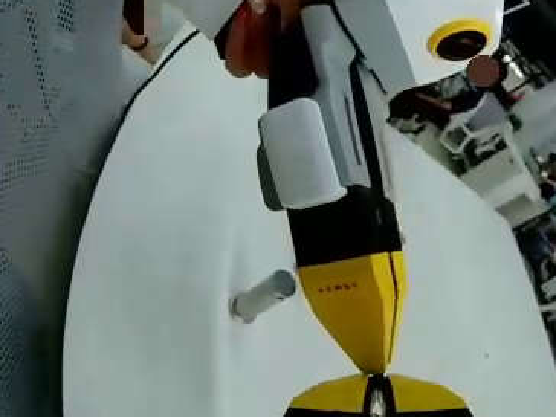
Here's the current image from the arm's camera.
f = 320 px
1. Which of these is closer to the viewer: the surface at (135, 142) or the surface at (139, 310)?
surface at (139, 310)
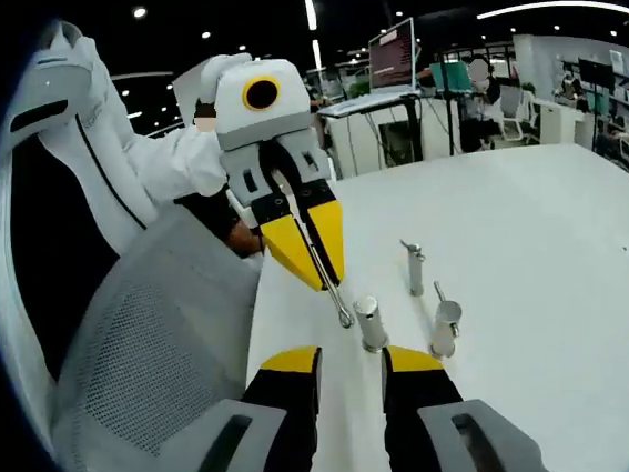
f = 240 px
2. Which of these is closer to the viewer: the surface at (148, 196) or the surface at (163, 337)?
surface at (163, 337)
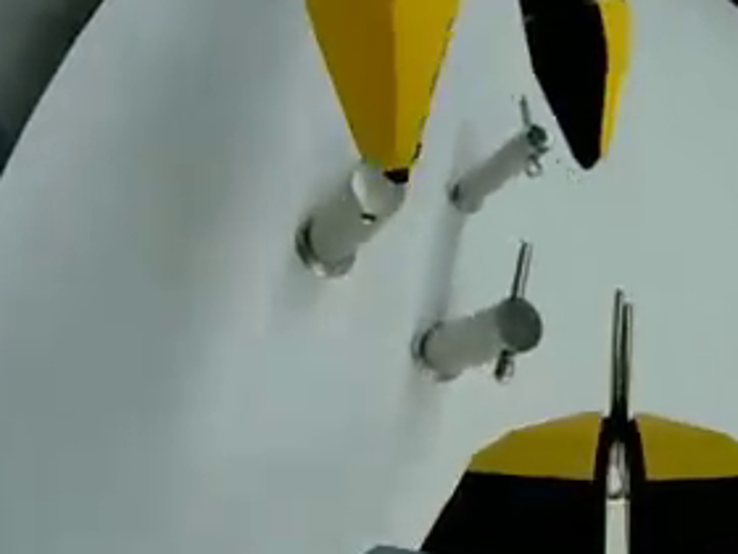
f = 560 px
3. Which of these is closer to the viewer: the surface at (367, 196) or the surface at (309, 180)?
surface at (367, 196)
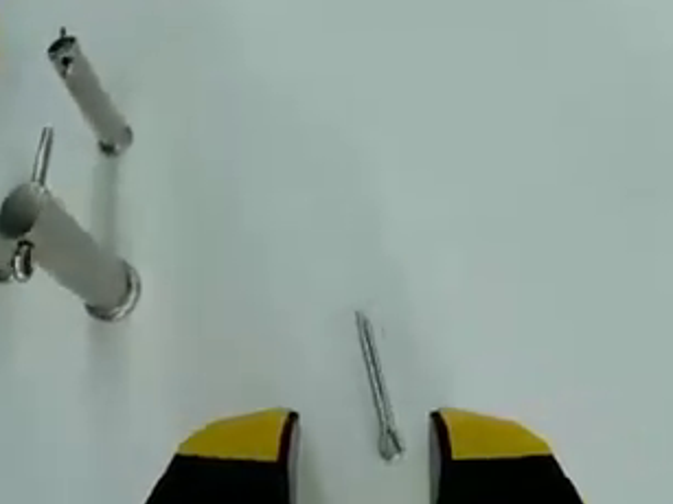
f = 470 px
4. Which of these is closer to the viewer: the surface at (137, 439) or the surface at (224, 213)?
surface at (137, 439)
